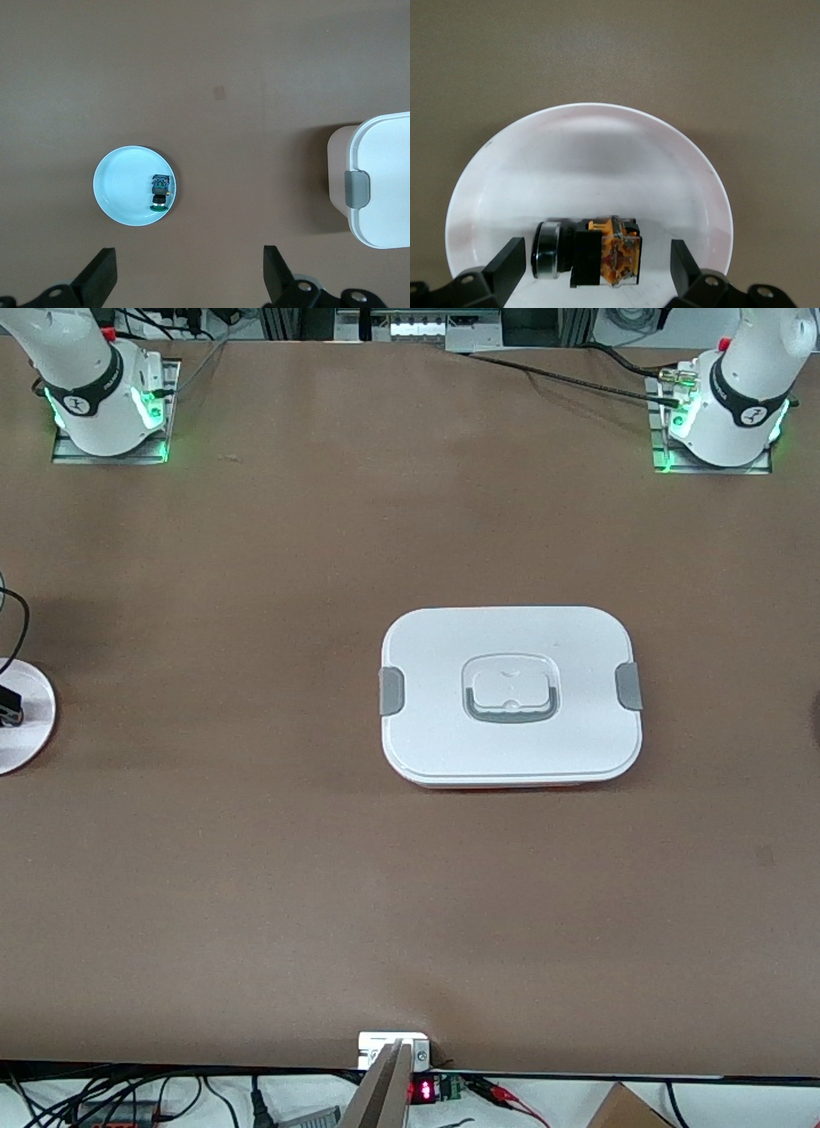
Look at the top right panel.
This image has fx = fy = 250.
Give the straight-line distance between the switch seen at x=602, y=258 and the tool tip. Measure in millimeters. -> The switch seen at x=602, y=258 is 12 millimeters away.
